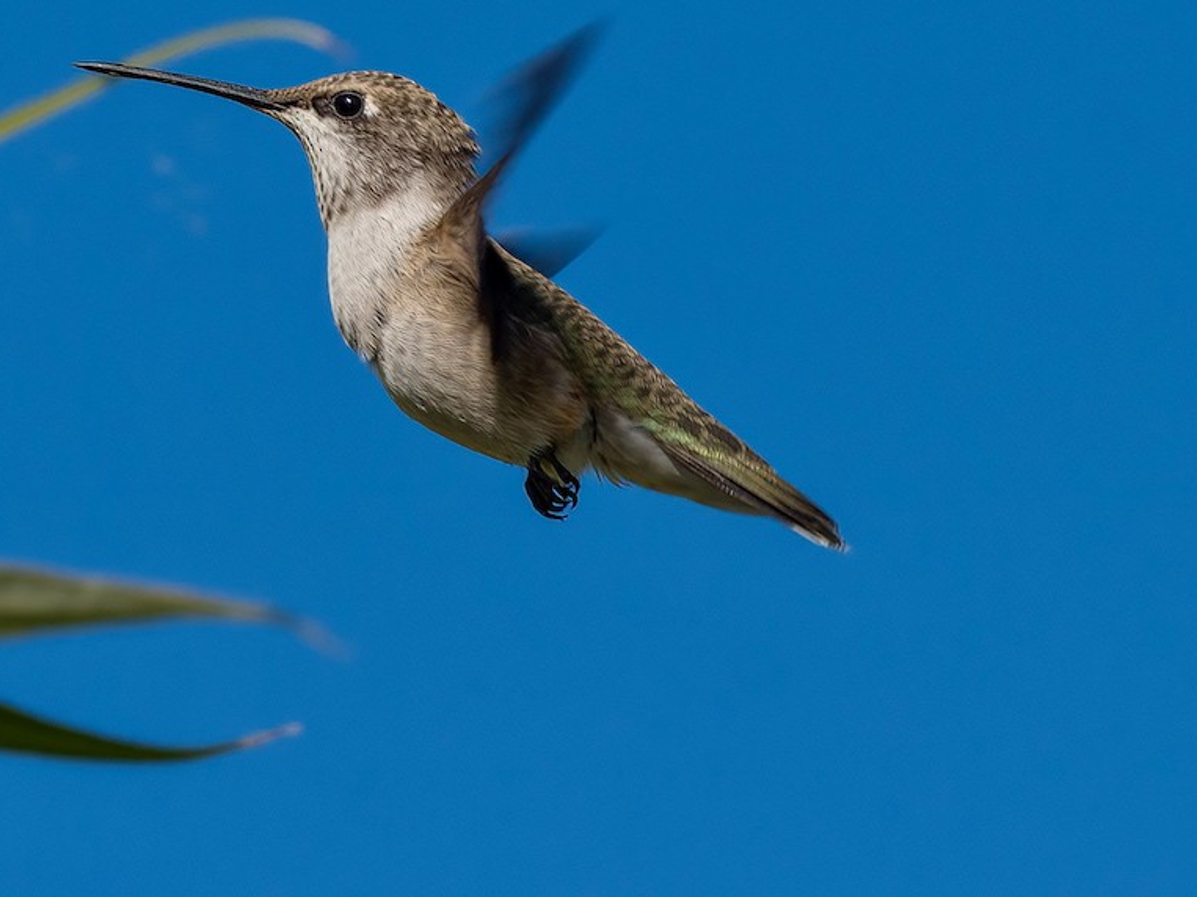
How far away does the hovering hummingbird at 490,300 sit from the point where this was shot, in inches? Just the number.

12.0

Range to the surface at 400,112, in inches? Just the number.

12.8

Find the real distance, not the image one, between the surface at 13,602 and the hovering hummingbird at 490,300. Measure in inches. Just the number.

3.1

